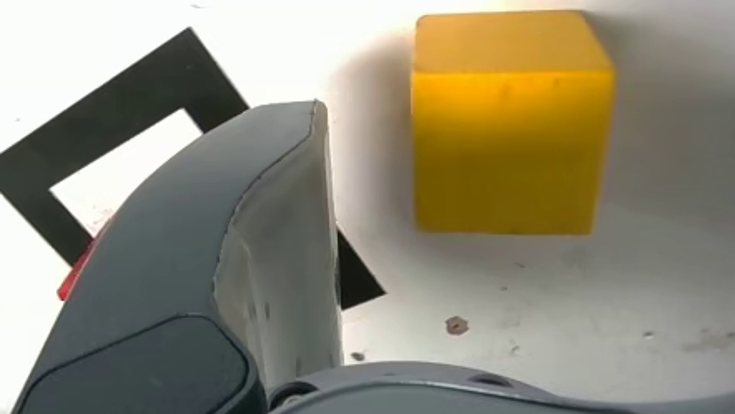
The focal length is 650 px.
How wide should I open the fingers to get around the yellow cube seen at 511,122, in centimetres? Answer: 4.0 cm
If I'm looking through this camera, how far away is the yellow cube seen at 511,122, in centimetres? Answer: 13.4 cm
